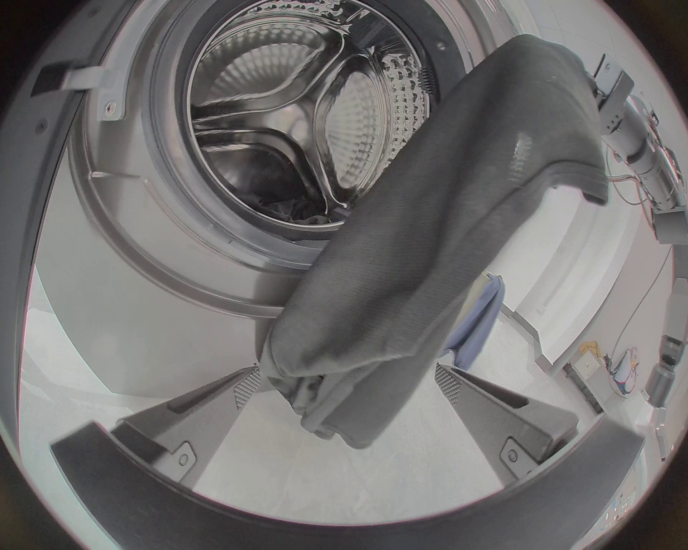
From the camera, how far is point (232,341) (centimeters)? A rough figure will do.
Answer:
approx. 19 centimeters
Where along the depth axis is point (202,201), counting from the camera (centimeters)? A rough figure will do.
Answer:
approx. 11 centimeters
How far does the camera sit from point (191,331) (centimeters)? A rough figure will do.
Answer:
approx. 15 centimeters
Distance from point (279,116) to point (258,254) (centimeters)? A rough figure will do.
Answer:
approx. 32 centimeters
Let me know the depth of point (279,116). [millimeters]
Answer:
approx. 281 millimeters
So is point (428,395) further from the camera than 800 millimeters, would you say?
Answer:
no
